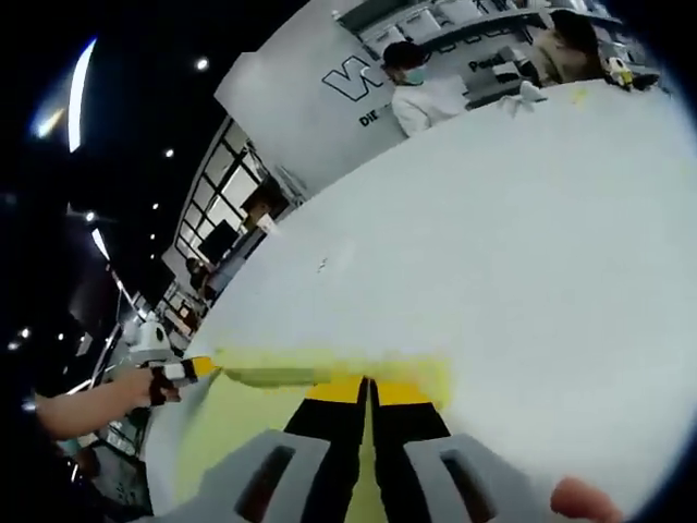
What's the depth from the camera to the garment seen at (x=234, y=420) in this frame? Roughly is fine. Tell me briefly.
Somewhere near 181 mm.
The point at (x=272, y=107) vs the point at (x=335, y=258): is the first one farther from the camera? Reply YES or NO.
YES
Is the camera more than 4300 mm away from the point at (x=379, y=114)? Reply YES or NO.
NO
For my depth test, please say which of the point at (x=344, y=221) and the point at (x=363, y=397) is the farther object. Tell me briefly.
It's the point at (x=344, y=221).
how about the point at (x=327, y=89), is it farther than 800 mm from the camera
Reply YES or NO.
YES
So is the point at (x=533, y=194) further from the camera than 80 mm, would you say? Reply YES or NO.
YES
